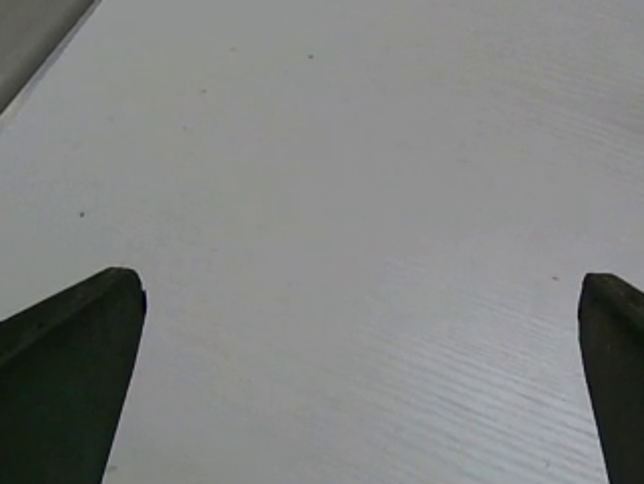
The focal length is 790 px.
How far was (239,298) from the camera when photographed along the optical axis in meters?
0.383

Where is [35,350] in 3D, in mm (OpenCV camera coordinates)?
(-39, 15, 112)

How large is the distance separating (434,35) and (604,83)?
0.098m

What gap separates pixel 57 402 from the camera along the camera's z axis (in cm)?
11.9

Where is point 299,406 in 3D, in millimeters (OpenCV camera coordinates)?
(-9, 73, 357)

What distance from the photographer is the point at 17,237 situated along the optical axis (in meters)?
0.413

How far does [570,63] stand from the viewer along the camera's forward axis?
417 mm

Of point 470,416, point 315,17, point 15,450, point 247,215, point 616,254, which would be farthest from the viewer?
point 315,17

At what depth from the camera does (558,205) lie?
38.3 centimetres

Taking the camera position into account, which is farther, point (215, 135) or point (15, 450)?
point (215, 135)

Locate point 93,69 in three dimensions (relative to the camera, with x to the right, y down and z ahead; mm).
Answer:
(-129, -98, 454)

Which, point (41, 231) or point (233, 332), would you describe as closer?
point (233, 332)

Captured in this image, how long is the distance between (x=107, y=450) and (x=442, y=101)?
0.315 metres

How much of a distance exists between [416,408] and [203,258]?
0.127 metres

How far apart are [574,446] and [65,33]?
0.387 m

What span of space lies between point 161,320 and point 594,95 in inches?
9.86

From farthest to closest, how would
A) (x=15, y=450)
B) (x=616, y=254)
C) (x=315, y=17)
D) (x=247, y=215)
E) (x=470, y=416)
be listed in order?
(x=315, y=17) → (x=247, y=215) → (x=616, y=254) → (x=470, y=416) → (x=15, y=450)

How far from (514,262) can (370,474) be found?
0.391 feet

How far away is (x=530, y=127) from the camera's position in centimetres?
40.3

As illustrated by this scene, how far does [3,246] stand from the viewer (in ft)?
1.349

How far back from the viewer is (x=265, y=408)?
0.359 m

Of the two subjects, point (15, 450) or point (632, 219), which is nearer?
point (15, 450)

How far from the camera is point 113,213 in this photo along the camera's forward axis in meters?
0.412
